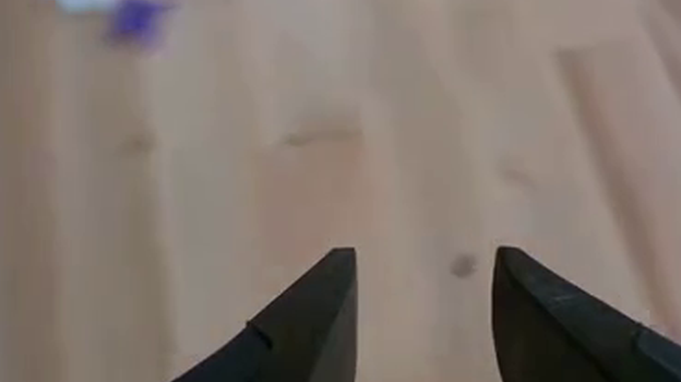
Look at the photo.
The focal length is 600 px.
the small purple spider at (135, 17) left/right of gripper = left
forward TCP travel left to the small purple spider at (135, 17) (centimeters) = 19
